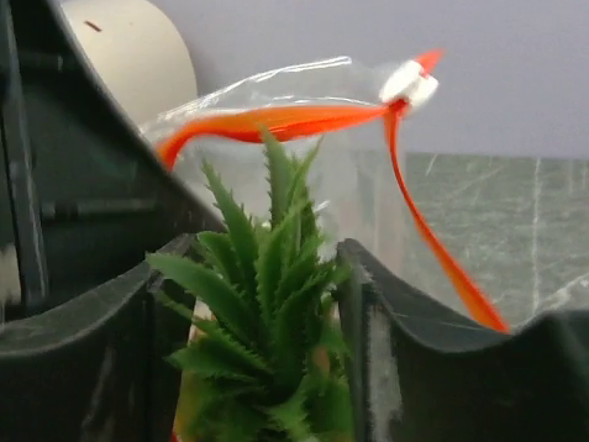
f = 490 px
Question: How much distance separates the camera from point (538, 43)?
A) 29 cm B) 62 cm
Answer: B

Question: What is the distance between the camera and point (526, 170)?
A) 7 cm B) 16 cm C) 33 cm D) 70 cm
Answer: D

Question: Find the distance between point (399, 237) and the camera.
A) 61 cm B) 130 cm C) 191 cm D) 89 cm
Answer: A

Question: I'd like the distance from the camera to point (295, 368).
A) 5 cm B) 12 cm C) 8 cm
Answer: B

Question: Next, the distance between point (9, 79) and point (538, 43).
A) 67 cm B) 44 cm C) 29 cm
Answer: A

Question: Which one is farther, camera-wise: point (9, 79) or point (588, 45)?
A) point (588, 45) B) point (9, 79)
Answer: A

